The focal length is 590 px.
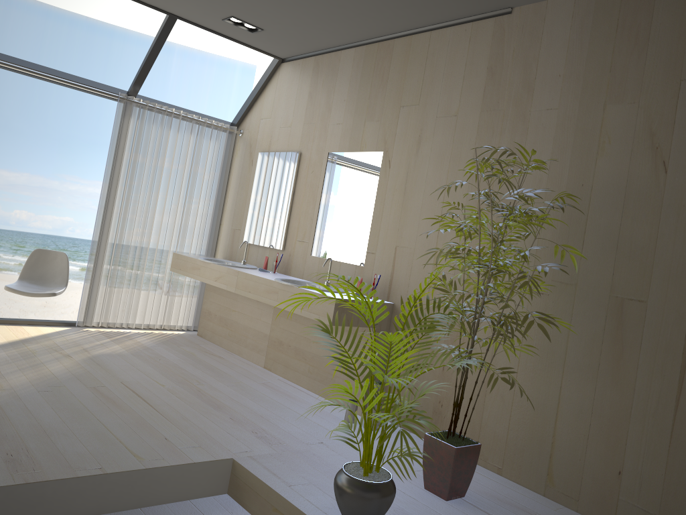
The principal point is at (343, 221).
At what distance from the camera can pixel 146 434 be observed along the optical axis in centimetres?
301

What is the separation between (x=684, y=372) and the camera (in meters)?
2.69

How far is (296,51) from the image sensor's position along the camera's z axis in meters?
5.33

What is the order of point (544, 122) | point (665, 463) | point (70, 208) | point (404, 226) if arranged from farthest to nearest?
point (70, 208)
point (404, 226)
point (544, 122)
point (665, 463)

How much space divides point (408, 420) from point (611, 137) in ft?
6.15

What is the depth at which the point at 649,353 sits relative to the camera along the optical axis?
2811 mm

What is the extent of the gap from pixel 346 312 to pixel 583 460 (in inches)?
62.1

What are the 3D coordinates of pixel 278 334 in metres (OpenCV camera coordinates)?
(-0.52, 0.92, 4.81)

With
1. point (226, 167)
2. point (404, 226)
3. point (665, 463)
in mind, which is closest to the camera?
point (665, 463)

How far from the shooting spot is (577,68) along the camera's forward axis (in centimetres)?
332

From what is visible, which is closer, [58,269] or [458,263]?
[458,263]

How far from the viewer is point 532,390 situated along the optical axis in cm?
323

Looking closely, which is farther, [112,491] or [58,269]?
[58,269]

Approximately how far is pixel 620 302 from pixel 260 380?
2.64m

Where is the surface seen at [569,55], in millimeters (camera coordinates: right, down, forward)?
(1289, -946, 3370)

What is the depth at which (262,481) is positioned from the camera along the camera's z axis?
2681 millimetres

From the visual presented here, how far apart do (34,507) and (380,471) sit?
4.51ft

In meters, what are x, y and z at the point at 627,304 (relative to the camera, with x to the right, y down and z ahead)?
(1.40, 0.41, 2.92)

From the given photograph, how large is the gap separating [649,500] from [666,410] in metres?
0.42

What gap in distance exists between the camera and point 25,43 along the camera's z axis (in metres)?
13.8

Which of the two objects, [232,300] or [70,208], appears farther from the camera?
[70,208]

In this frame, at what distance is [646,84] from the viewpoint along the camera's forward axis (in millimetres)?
3019

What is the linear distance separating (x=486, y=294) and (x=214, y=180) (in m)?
3.66
